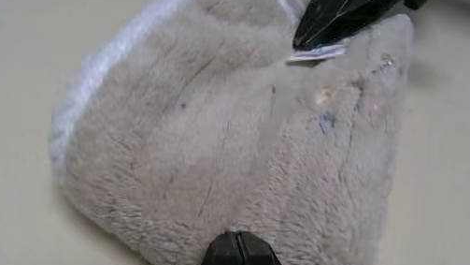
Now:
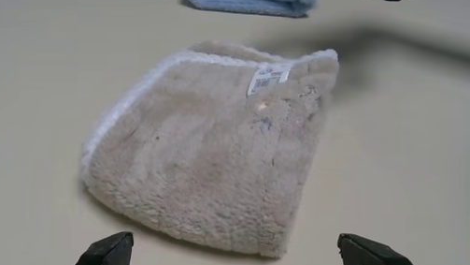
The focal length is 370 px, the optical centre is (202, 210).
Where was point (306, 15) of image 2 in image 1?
out of view
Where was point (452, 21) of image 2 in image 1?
out of view
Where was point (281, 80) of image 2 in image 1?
moved
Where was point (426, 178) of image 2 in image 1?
out of view
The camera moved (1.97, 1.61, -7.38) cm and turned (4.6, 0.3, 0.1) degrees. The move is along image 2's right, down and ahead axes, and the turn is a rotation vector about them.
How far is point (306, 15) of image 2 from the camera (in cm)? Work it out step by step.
In image 1: out of view, so can't triangulate
Depth by eye ≈ 42.7 cm
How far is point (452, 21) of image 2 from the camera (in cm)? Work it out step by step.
In image 1: out of view, so can't triangulate
Depth by eye ≈ 43.2 cm
